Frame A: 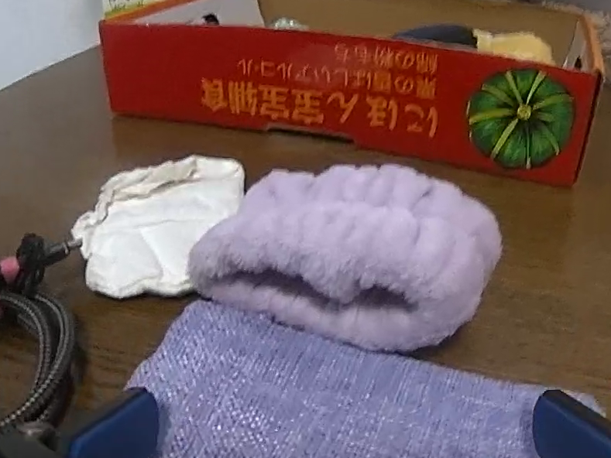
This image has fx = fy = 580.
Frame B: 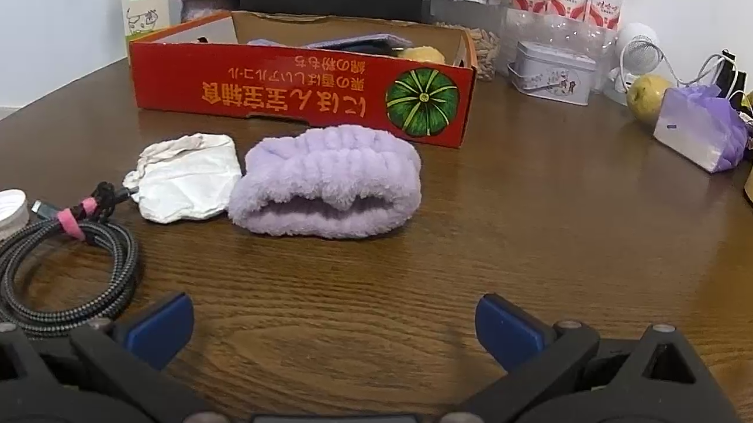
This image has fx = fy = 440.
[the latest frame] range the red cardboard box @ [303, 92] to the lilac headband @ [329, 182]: 0.173 meters
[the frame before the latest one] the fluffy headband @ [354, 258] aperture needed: 0.085 meters
